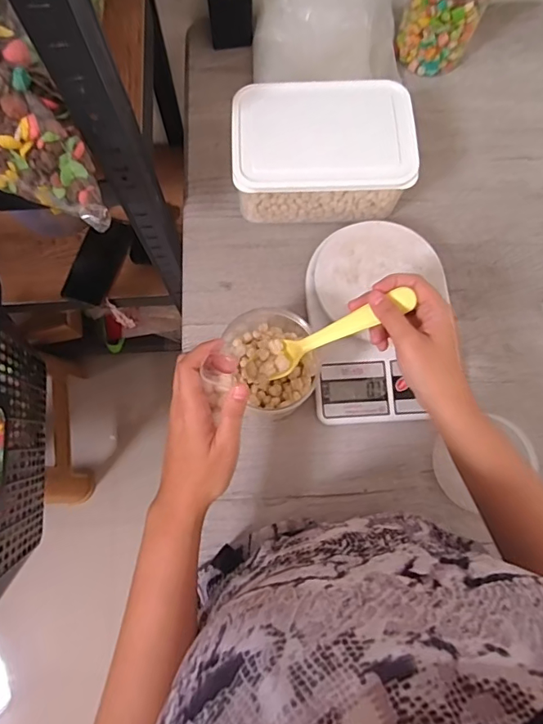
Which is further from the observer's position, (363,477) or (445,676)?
(363,477)

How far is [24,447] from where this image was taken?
2.122 feet

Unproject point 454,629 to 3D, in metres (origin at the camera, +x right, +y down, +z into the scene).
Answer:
(0.084, 0.123, 0.240)

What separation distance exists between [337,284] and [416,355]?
162mm

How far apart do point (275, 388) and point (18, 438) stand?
35.8 cm

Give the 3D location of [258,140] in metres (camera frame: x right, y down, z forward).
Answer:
(-0.013, -0.227, 0.471)

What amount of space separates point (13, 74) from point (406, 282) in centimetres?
34.9

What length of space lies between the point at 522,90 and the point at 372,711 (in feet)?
2.314

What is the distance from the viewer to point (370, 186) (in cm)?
47.4

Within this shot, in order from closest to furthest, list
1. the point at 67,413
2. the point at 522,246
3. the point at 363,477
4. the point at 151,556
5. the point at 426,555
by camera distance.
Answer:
the point at 426,555 → the point at 151,556 → the point at 363,477 → the point at 522,246 → the point at 67,413

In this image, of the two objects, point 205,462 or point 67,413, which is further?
point 67,413

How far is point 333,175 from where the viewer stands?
0.469m

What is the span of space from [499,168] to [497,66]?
0.560 ft

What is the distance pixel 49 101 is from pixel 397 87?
346 mm

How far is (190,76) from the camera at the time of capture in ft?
1.996

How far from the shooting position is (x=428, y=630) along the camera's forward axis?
23.8 centimetres

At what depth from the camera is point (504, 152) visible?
1.937 feet

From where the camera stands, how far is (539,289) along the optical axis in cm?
54.4

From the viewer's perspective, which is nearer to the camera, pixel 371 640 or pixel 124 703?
pixel 371 640

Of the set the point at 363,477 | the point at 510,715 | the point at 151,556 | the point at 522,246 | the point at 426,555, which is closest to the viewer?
the point at 510,715

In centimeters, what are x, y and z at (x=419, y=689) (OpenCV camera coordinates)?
(6.1, 13.5, 21.6)

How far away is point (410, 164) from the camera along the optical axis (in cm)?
47.3

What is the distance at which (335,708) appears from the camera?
0.206m
